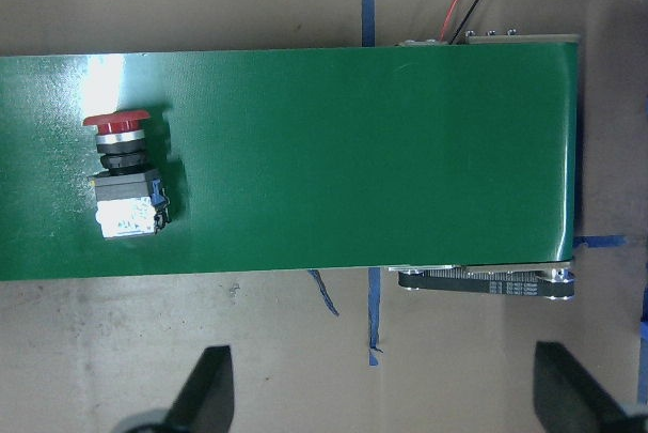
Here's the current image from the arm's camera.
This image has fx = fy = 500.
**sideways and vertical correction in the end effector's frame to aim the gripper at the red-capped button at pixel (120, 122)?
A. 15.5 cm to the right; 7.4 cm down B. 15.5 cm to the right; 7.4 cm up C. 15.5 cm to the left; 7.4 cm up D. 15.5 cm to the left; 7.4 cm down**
C. 15.5 cm to the left; 7.4 cm up

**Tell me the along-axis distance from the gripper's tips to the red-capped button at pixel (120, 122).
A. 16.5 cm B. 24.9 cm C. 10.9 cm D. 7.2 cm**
A. 16.5 cm

